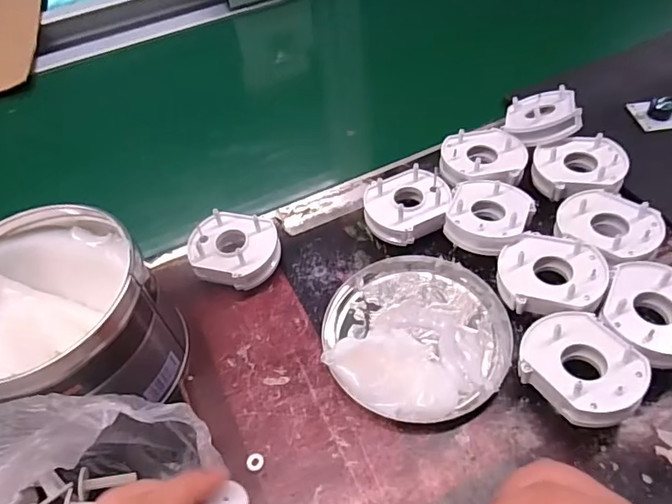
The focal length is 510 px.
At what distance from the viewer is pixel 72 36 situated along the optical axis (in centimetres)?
76.7

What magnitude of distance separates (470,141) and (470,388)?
0.218 meters

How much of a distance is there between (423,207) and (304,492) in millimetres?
226

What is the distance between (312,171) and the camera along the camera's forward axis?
93.9cm

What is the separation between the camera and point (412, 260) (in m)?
0.398

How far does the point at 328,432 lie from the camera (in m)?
0.329

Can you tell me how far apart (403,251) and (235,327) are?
147mm

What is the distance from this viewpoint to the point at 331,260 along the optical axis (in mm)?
419

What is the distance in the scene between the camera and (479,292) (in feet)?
1.245

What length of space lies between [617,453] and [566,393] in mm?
52

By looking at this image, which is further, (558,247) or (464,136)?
(464,136)

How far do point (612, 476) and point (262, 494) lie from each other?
208 mm

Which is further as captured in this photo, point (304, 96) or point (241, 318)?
point (304, 96)

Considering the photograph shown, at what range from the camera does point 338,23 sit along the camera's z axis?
33.19 inches

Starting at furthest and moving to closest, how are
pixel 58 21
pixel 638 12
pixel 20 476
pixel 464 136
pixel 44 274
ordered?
pixel 58 21, pixel 638 12, pixel 464 136, pixel 44 274, pixel 20 476

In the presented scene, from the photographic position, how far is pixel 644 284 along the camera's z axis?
336mm

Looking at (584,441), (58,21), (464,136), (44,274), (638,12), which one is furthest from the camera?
(58,21)

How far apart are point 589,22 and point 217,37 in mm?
517

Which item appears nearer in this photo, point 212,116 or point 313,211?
point 313,211

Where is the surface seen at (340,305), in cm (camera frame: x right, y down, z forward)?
(0.3, 4.1, 38.5)

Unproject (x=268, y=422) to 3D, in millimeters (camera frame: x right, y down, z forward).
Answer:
(-45, 113, 337)

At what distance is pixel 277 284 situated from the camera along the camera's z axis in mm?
408

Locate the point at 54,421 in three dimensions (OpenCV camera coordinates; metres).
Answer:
(-0.143, 0.086, 0.259)
